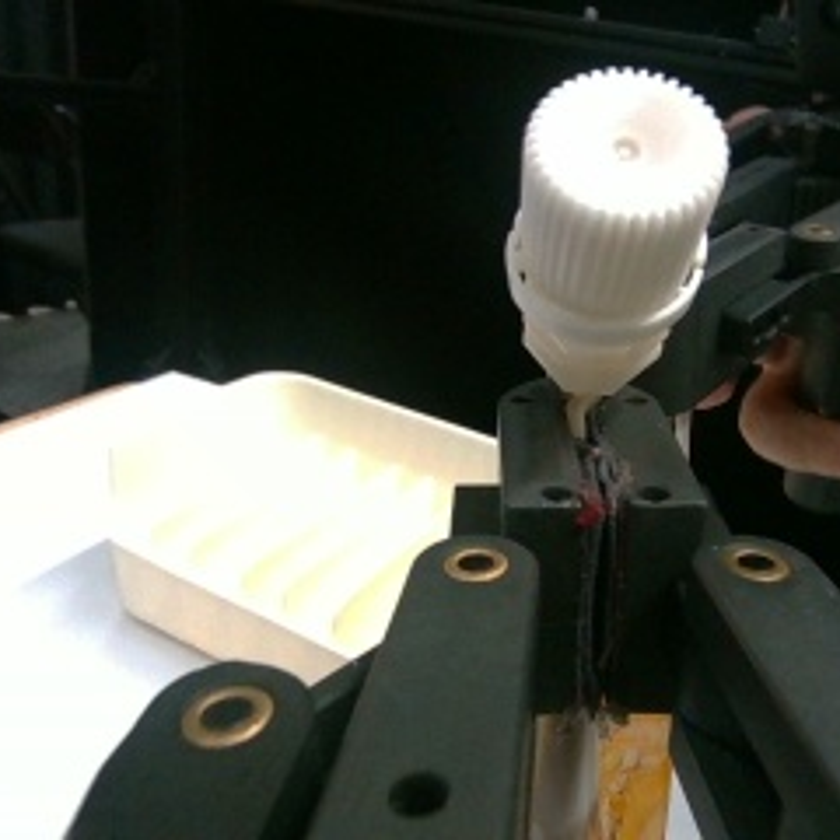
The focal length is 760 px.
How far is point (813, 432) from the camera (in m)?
0.21
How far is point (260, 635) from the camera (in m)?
0.32
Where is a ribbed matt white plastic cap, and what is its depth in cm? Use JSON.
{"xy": [628, 141], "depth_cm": 7.8}
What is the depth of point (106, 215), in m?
1.34
